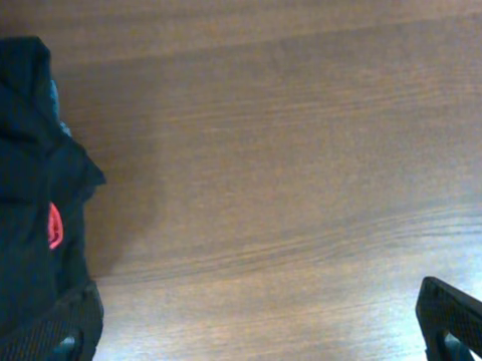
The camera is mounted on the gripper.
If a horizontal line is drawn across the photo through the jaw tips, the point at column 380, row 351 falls below it.
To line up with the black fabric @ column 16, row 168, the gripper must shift left.
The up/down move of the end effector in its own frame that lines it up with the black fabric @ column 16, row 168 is 3 cm down.
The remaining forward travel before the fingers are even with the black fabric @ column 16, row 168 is 17 cm.
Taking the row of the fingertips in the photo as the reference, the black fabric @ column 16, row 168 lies above it.
